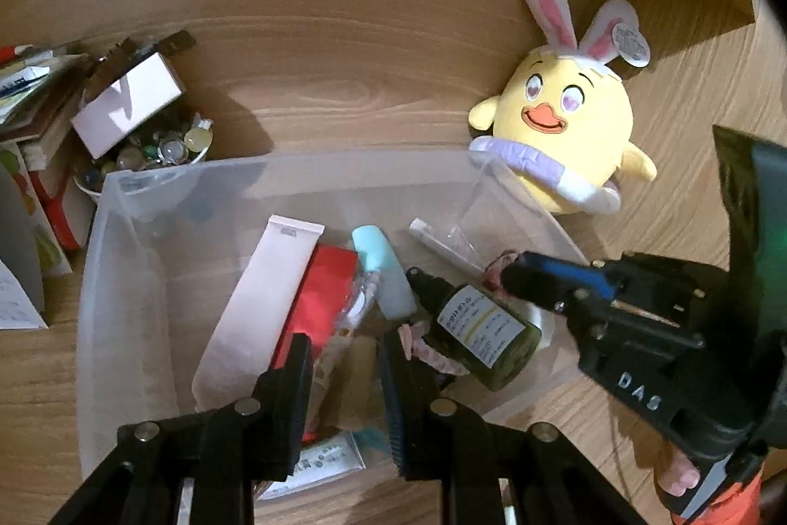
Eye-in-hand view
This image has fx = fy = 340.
Do you know how wide the yellow-green bottle @ (475, 330) is (mm)? A rough figure will do. Format: JSON
=> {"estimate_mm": 39}
depth from camera for the red packet @ (326, 286)
Give it in mm. A rough figure will do. Format: JSON
=> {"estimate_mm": 182}
What's the depth to the yellow-green bottle @ (475, 330) (mm)? A rough figure will do. Format: JSON
=> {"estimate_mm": 159}
